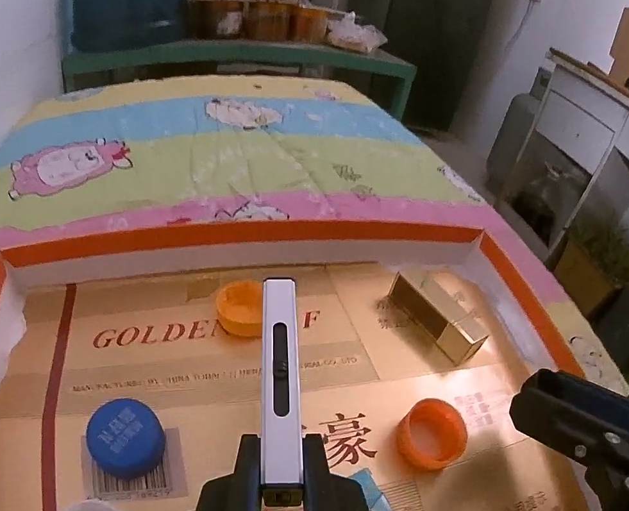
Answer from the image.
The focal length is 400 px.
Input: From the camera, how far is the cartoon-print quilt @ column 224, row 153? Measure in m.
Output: 0.336 metres
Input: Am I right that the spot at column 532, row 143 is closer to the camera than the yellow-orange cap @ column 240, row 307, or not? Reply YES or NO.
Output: NO
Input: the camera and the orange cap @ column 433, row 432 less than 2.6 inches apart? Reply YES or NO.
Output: NO
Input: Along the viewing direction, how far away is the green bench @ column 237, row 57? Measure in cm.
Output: 76.8 centimetres
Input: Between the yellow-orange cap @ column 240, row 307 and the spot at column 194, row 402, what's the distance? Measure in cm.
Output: 5.4 centimetres
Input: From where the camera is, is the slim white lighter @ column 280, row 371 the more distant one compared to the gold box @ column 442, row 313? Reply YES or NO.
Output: NO
